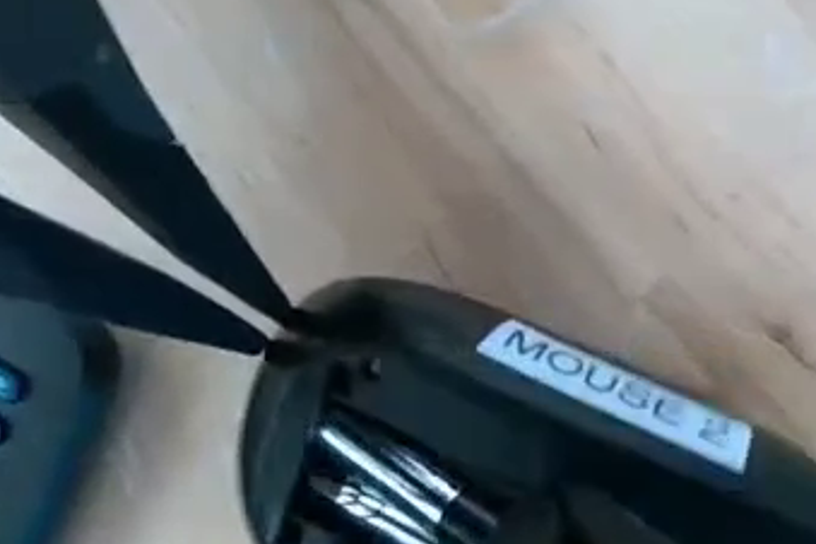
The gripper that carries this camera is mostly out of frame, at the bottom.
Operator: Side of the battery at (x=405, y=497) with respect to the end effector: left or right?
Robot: Left.
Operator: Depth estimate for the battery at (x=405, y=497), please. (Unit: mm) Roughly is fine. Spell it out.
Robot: One hundred seventeen millimetres.
